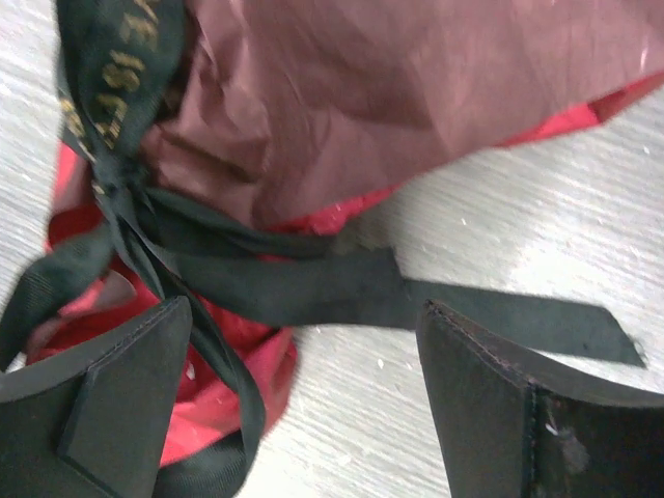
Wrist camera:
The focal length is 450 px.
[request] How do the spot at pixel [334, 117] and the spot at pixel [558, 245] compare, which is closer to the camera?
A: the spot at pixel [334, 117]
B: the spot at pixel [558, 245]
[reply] A
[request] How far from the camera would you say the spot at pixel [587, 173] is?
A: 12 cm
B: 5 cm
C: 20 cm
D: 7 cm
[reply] C
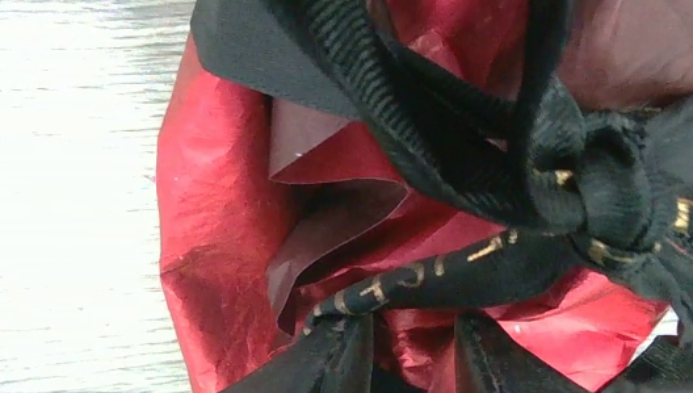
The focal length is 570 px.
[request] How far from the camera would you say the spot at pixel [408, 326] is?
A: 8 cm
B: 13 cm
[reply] B
